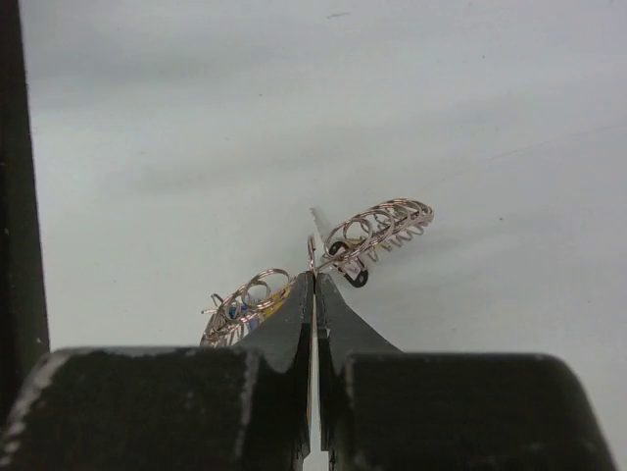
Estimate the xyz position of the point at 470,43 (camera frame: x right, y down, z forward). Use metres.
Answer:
(0.164, -0.209, 0.409)

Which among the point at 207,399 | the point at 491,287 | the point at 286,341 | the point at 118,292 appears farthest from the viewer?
the point at 491,287

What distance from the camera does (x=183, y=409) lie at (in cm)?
3.1

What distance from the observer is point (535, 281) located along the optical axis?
355mm

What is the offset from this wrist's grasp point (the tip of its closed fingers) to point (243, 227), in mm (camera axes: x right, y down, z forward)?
(-66, -26, 198)

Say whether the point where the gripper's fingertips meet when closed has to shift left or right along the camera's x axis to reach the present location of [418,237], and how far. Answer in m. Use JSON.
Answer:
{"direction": "right", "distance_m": 0.095}

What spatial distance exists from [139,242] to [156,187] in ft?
0.17

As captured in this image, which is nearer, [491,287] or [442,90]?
[491,287]

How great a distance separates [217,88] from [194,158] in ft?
0.25

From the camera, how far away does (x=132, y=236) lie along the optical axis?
1.110 feet

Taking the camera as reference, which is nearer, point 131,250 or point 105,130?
point 131,250

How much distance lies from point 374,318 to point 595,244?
0.750 feet

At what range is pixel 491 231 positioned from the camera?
0.36 meters

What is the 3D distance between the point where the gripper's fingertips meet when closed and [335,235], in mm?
205

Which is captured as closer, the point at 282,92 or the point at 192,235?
the point at 192,235

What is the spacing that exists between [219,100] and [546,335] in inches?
14.83

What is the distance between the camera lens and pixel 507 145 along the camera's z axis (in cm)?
38.4

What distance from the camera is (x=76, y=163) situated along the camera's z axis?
0.35 m

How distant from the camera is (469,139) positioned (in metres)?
0.38

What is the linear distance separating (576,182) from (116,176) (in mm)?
446

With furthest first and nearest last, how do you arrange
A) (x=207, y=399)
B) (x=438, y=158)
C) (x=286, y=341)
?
(x=438, y=158)
(x=286, y=341)
(x=207, y=399)

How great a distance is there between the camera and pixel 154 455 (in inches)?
1.15

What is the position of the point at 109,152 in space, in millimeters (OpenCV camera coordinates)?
(-194, -79, 354)

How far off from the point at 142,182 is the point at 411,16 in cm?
32.9

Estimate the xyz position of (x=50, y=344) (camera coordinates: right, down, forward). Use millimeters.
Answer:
(-222, 89, 314)

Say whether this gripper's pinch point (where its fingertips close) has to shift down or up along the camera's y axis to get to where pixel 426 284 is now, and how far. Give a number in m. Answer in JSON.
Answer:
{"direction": "down", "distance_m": 0.025}

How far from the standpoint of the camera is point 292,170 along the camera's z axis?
0.36 m
